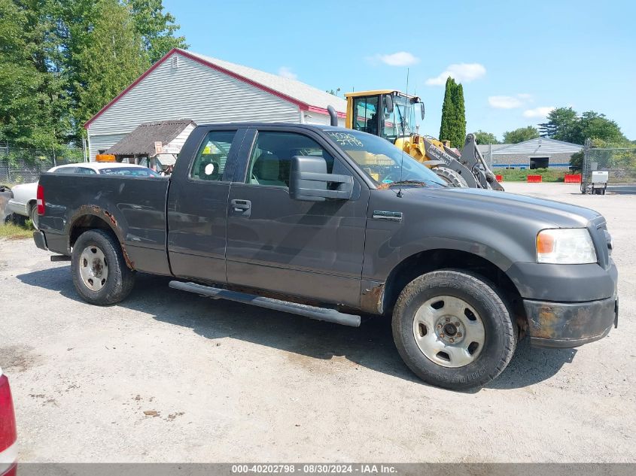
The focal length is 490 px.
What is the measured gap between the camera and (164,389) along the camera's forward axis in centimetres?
359

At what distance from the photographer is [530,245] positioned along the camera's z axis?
3.34m

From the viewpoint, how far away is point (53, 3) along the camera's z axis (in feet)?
114

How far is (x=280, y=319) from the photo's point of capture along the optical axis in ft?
17.0

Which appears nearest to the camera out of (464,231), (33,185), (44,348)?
(464,231)

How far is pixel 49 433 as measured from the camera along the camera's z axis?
300 centimetres

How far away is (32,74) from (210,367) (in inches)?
1333

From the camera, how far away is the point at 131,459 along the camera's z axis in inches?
108

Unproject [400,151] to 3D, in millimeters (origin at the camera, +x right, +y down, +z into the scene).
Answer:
(817, -854, 4789)

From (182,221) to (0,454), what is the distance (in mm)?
3171

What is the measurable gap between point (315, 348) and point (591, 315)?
87.9 inches

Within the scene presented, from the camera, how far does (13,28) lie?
95.0ft

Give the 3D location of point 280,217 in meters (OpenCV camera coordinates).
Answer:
(-0.32, -0.17, 4.14)

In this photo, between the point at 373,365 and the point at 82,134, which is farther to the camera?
the point at 82,134

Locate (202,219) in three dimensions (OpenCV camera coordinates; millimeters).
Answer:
(-1077, -169, 4539)

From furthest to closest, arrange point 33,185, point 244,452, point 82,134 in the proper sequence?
point 82,134, point 33,185, point 244,452

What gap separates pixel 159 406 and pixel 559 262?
2.92 meters

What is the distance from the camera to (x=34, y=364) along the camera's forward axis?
399cm

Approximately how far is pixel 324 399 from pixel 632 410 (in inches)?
84.1

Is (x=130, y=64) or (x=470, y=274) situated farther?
(x=130, y=64)

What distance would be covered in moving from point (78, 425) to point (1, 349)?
1.76 m

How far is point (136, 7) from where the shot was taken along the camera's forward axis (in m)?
44.2
